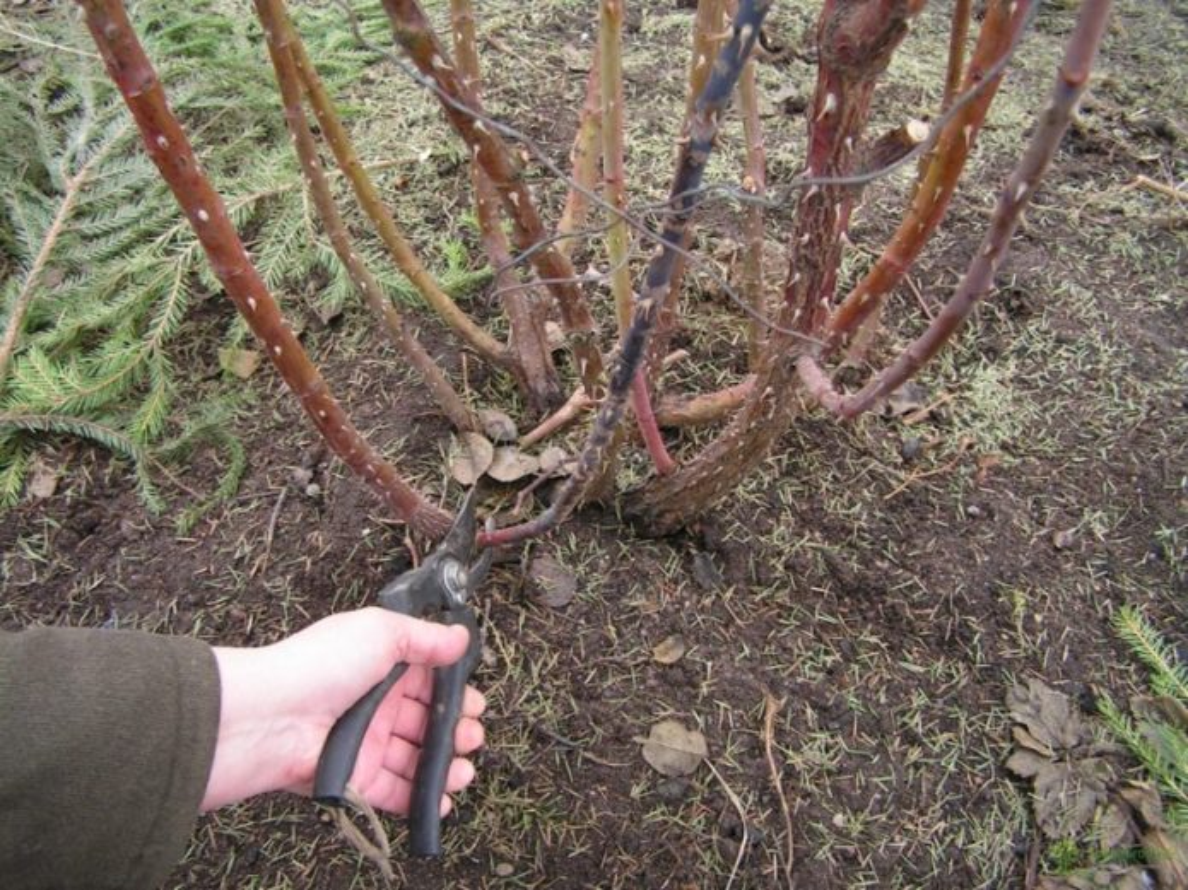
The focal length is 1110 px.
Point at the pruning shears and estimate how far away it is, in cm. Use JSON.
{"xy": [450, 680], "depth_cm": 61.9}
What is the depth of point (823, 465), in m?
0.786
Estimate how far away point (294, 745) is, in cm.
58.5
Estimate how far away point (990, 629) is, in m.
0.717
